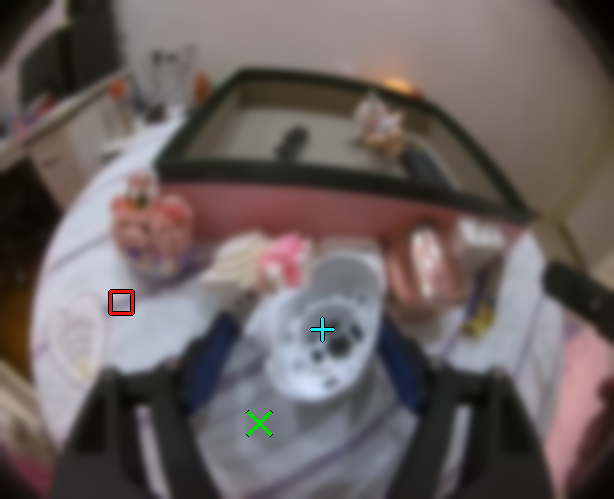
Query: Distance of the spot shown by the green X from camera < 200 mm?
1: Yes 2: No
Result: 1
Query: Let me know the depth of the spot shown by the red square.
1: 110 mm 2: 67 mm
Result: 1
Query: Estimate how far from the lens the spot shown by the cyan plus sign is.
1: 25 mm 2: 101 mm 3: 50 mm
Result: 2
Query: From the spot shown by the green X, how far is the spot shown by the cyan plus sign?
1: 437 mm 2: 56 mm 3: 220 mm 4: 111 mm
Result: 2
